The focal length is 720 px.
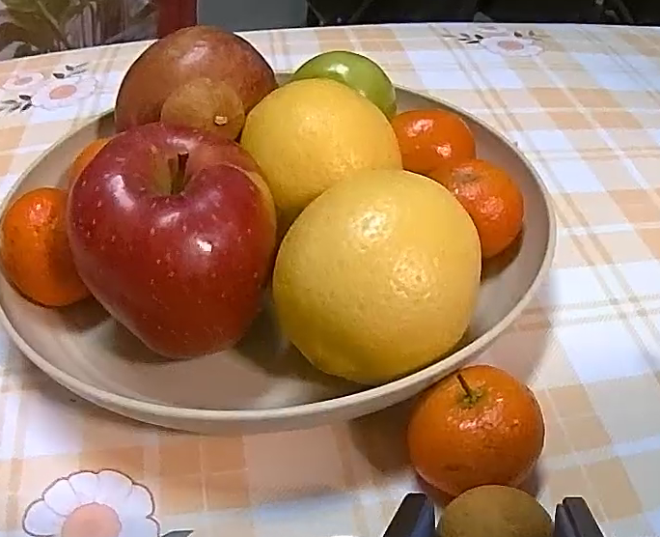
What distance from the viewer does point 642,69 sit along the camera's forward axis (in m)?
0.409

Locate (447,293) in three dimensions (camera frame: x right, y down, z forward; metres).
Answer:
(0.030, 0.006, 0.186)

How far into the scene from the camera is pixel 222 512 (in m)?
0.181

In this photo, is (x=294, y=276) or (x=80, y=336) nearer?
(x=294, y=276)

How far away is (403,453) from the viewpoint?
0.195m

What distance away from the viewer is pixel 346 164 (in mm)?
223

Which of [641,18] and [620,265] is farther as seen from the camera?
[641,18]

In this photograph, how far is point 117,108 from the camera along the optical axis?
0.884ft

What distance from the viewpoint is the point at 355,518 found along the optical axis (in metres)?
0.180

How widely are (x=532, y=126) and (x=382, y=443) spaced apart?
20.5 cm

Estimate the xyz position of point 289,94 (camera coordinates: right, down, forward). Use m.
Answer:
(-0.015, -0.057, 0.236)

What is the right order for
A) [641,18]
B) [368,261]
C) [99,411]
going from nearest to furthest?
[368,261] → [99,411] → [641,18]

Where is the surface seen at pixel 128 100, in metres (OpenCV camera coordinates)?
(-0.078, -0.063, 0.263)

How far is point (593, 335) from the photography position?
0.229 m

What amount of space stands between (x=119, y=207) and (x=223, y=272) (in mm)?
33

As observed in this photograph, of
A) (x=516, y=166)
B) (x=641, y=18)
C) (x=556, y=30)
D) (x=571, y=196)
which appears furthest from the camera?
(x=641, y=18)

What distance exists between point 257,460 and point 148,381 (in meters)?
0.043

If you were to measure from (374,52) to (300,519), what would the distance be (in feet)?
0.989

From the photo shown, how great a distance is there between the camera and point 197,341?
0.197 meters

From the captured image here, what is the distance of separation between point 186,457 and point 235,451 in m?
0.014

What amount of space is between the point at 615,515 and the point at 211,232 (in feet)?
0.431

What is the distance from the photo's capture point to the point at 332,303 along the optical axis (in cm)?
18.2
